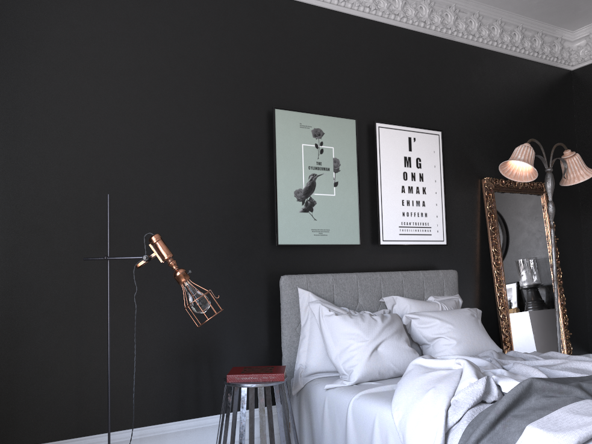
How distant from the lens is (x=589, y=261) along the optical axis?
5872 millimetres

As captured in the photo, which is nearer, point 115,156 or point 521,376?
point 521,376

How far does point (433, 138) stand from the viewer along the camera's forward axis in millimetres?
4926

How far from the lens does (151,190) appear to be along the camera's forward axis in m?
3.68

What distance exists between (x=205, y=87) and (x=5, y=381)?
233cm

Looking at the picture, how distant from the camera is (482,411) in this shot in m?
2.42

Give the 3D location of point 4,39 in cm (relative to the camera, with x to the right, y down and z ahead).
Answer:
(-180, -112, 333)

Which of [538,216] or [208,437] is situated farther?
[538,216]

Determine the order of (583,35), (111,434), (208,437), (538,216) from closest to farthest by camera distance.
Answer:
(111,434), (208,437), (538,216), (583,35)

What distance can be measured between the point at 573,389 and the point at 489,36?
13.4 ft

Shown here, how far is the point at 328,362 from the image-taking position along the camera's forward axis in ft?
12.2

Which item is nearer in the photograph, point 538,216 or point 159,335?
point 159,335

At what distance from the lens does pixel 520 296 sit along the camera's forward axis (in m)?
5.19

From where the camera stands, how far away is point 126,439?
343 centimetres

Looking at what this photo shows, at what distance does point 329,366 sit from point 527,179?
240 cm

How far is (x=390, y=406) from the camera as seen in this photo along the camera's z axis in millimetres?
2896

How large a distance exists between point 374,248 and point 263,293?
3.62ft

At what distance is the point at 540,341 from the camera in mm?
5218

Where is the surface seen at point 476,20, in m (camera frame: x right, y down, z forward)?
(1.78, -1.99, 5.31)

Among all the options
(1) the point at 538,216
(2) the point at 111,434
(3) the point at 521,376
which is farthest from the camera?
(1) the point at 538,216

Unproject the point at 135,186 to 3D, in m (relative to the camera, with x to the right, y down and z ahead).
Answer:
(-1.09, -0.24, 3.63)

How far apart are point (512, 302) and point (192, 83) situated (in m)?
3.57

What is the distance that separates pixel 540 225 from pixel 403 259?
1.83m
